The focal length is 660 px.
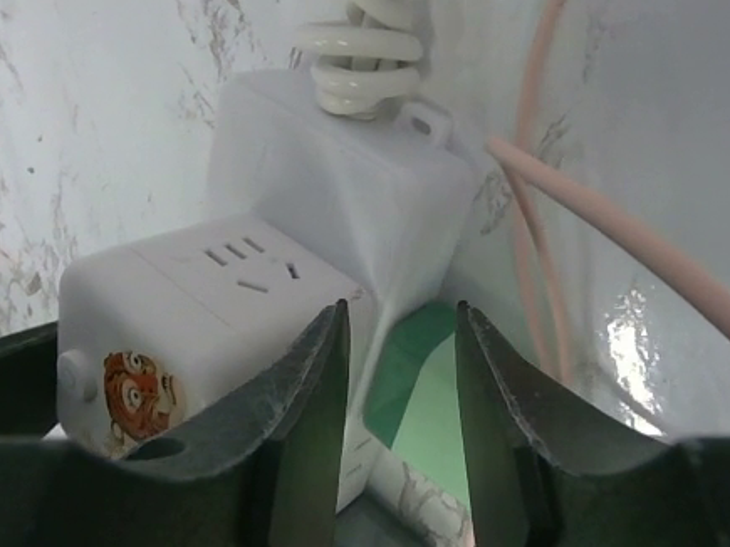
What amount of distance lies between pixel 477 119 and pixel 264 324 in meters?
0.079

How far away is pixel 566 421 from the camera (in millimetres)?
83

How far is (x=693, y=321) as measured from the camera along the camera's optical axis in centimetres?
15.3

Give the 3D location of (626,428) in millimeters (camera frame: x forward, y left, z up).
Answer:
(81, -33, -19)

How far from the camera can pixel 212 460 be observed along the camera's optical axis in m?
0.070

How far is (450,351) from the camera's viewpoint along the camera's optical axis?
177mm

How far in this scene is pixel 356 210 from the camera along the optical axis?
171 millimetres

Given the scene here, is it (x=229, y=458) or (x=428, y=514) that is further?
(x=428, y=514)

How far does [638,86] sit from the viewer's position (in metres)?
0.146

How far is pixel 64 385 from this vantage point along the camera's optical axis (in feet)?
0.556

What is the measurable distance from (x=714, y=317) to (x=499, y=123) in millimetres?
72

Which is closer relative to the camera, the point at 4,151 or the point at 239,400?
the point at 239,400

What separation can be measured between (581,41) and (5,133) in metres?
0.323

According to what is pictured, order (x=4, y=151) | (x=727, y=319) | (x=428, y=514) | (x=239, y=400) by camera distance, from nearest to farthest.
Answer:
(x=239, y=400), (x=727, y=319), (x=428, y=514), (x=4, y=151)

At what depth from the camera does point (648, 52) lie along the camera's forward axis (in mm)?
142

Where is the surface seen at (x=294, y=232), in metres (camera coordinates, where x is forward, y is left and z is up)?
(0.185, 0.019, 0.012)

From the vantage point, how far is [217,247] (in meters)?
0.171

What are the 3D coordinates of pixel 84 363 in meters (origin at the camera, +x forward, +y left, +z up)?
(0.162, 0.066, -0.021)

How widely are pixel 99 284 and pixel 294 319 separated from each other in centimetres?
4.4

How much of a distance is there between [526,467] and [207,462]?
3.3 centimetres

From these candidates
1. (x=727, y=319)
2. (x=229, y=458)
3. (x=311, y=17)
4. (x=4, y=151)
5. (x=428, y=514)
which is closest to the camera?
(x=229, y=458)

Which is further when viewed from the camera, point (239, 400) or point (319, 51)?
point (319, 51)

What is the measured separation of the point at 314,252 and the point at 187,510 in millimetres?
134
